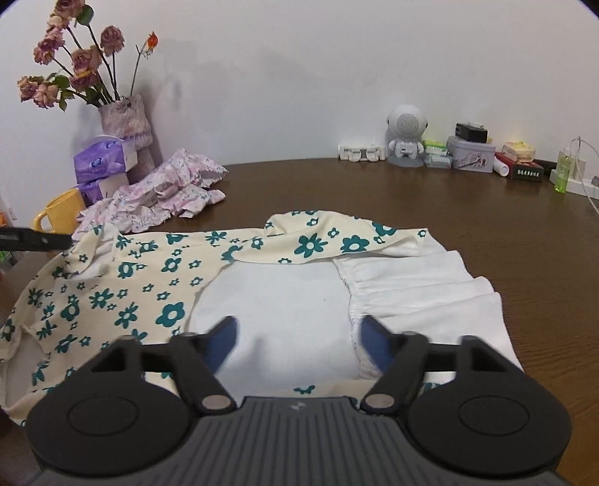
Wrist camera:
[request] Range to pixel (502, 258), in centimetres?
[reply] 27.0 cm
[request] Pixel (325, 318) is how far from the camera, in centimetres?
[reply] 22.7 cm
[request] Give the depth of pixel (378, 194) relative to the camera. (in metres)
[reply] 0.435 m
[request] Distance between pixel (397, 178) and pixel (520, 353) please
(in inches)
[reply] 15.5 in
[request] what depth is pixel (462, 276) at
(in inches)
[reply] 9.6 in
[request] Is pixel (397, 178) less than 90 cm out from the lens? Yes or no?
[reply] yes
